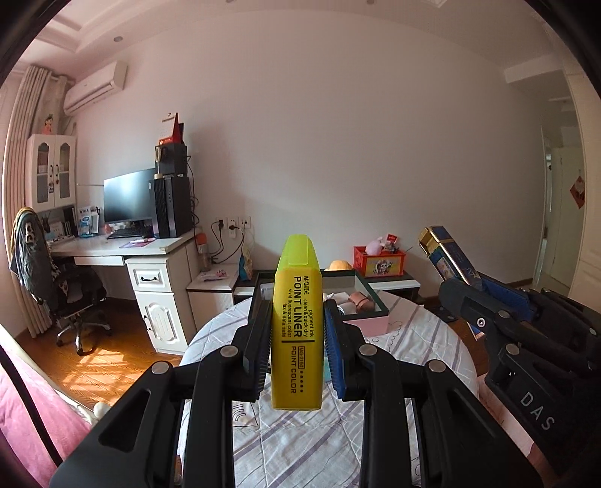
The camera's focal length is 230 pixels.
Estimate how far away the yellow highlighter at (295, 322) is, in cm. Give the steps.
True size ~ 2.4 cm
Endpoints: (272, 322), (322, 322)
Size in the image = 322 - 272 = 50 px
Depth = focal length * true size / size in the image = 230 * 2.4 / 50 = 11.0 cm
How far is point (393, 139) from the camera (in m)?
1.476
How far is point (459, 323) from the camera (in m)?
1.458
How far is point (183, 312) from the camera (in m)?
1.227
